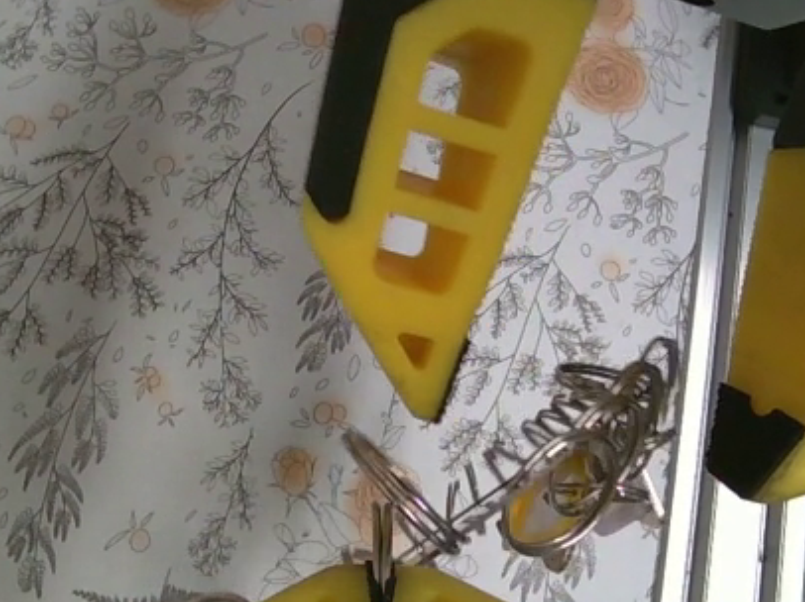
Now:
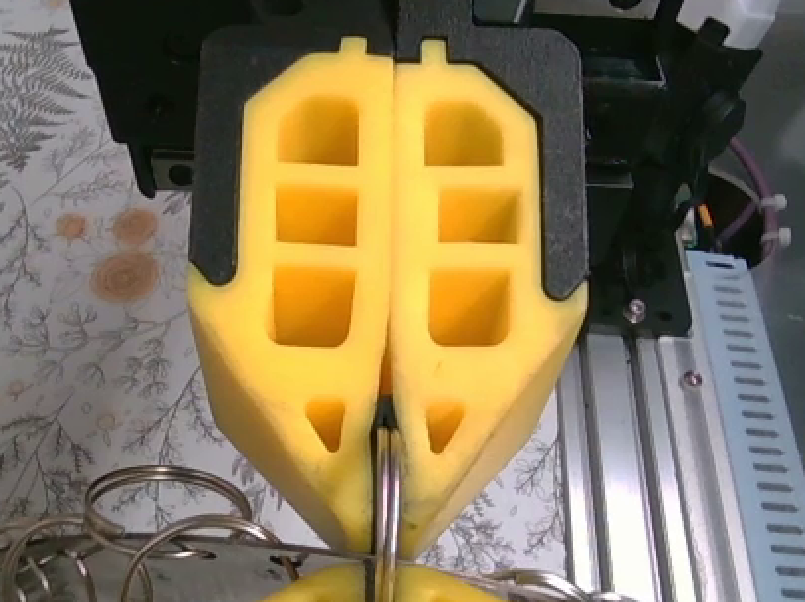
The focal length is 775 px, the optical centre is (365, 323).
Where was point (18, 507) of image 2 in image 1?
[65, 257]
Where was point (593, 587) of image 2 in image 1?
[701, 427]
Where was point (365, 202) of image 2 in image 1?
moved
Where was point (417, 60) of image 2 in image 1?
moved
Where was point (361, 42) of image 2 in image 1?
moved
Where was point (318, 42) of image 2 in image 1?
moved
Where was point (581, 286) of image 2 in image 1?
moved
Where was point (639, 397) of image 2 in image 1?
hidden
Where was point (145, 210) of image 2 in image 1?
out of view
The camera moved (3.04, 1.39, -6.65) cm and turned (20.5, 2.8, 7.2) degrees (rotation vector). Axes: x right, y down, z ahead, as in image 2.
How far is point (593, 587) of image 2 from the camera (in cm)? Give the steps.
Same point in image 1: (701, 427)
Lens distortion: small
With the camera's turn undone = (701, 427) rotated by (-20.5, -2.8, -7.2) degrees = (721, 683)
Disparity in x = 721 - 593 = 128 px
Pixels from centre = 721 - 365 = 356 px
Depth = (focal length * move right - pixels from centre * move ahead) / disparity = (775 * 3.04 - 356 * (-6.65)) / 128 = (2356 - (-2367.4)) / 128 = 4723.4 / 128 = 36.9 cm
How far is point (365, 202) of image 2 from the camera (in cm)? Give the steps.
Same point in image 1: it moved, so can't triangulate
Estimated depth ~ 9.8 cm
